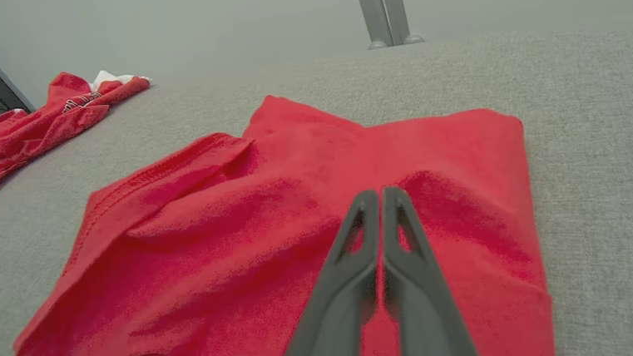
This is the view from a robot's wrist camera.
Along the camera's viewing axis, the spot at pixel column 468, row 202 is 15 cm out.
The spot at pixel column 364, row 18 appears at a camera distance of 73 cm.
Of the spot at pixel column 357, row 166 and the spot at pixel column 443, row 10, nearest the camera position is the spot at pixel column 357, row 166.
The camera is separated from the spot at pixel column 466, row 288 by 14 cm.
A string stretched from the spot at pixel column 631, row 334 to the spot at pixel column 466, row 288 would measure 7 cm.
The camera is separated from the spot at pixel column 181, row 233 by 17 cm.
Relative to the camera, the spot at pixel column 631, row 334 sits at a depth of 14 cm.
